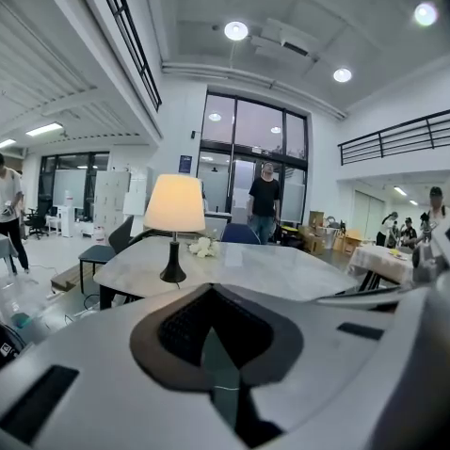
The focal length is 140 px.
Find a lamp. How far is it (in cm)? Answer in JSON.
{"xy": [174, 209], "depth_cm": 41.2}
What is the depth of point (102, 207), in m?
3.069
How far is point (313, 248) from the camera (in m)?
3.221
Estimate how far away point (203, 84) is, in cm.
343.1
